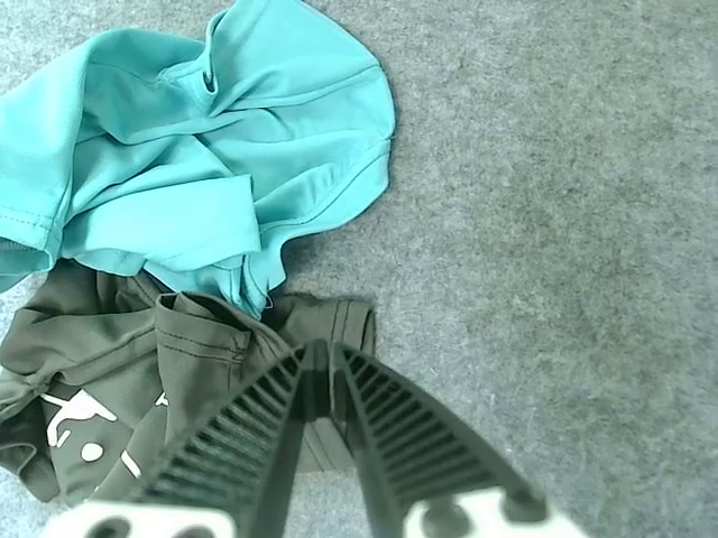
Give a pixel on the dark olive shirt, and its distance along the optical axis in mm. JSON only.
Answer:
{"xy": [102, 371], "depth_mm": 261}

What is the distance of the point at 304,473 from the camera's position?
295 mm

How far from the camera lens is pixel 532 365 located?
0.961 ft

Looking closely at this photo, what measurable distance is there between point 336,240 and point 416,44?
0.136 metres

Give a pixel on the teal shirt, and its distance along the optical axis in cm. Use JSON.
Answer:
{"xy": [214, 147], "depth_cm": 31.6}

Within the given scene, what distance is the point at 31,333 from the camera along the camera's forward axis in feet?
0.868

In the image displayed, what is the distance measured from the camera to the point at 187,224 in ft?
0.858

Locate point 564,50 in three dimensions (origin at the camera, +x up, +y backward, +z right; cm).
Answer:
(13.6, -31.5, 12.9)

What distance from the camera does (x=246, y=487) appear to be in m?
0.083

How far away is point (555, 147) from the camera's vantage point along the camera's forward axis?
0.308 m

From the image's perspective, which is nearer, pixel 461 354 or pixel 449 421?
pixel 449 421

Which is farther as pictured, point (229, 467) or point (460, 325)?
point (460, 325)

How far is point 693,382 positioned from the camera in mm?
285

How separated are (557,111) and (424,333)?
15.8 cm

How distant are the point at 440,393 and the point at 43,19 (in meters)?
0.363

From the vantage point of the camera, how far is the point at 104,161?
0.278 metres

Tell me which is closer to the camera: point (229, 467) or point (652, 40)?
point (229, 467)

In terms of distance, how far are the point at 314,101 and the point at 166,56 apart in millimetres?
92

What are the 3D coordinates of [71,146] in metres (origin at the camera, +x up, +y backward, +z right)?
(0.063, -0.260, -0.146)
